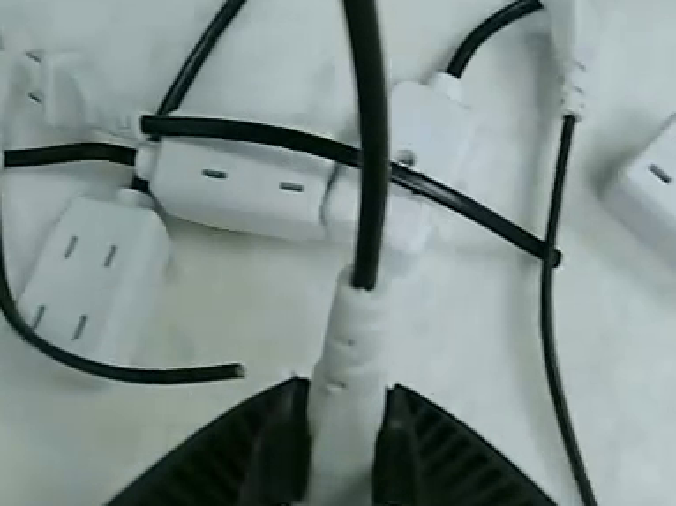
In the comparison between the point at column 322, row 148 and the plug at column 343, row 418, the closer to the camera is the plug at column 343, row 418.
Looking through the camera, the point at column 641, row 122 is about 24.2 cm away.
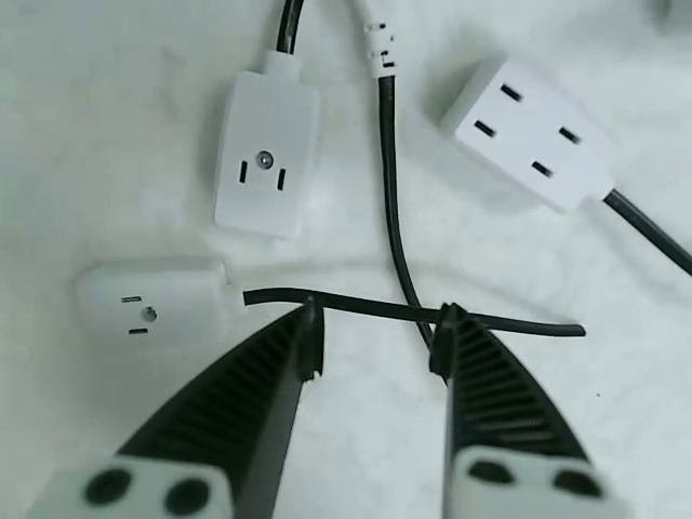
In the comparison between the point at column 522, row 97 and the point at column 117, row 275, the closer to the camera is the point at column 522, row 97.
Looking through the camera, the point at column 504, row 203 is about 17.3 cm away.
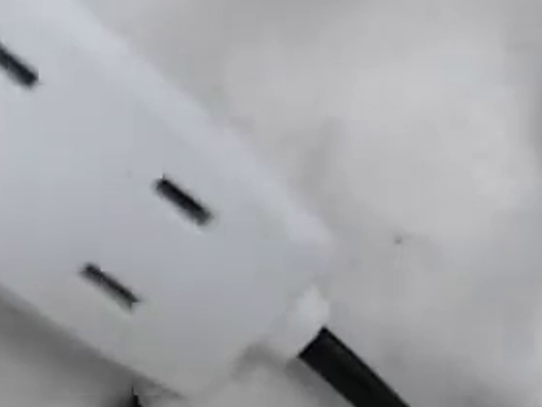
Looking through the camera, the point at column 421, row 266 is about 10.2 cm away.
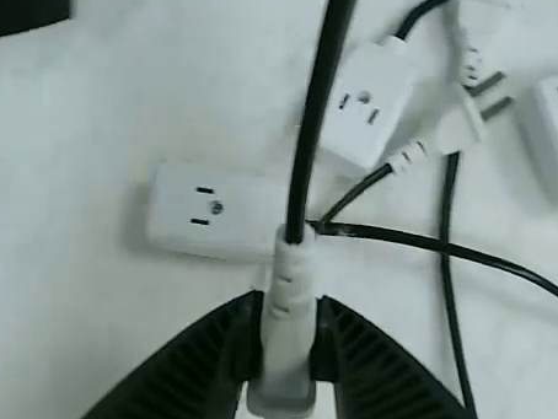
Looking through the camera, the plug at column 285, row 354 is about 12.3 cm away.
